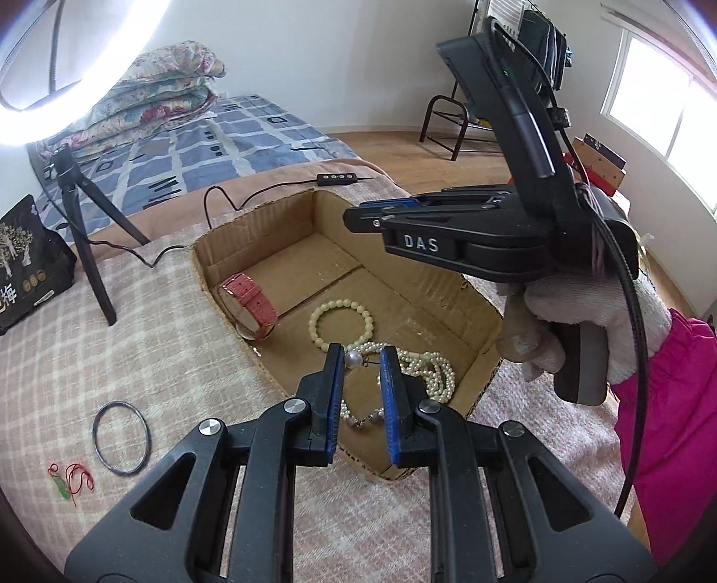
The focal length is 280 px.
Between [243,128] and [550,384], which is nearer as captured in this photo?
[550,384]

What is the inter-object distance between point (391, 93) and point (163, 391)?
1.98 meters

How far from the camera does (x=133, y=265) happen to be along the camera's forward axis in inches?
10.42

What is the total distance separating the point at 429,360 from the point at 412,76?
1994 millimetres

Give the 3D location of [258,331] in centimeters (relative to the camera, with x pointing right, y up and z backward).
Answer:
(-8.0, -3.8, -20.7)

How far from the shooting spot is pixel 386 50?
49.78 inches

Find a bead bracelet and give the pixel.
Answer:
[341, 323]

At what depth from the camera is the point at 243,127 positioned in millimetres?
696

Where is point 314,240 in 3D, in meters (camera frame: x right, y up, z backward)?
(-0.055, 0.052, -0.329)

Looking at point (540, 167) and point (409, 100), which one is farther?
point (409, 100)

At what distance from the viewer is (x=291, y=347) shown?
232 millimetres

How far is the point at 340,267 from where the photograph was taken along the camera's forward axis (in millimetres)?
304

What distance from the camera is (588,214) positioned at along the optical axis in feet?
0.23

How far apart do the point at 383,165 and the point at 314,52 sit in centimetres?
79.0

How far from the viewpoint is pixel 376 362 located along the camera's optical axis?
0.23 metres

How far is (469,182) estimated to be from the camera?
1.37 m

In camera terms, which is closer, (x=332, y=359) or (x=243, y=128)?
(x=332, y=359)

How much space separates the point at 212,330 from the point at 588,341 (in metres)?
0.29
